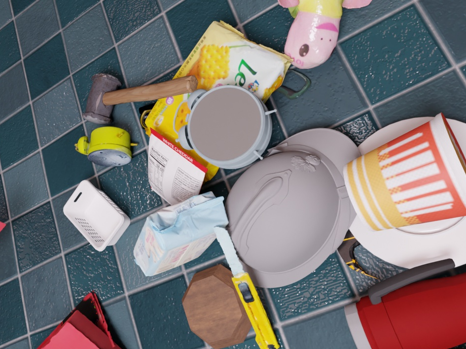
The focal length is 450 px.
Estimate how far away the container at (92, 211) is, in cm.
85.7
